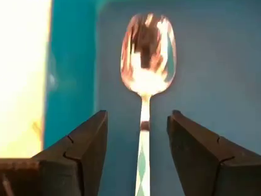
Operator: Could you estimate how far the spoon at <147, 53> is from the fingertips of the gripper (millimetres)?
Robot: 55 mm
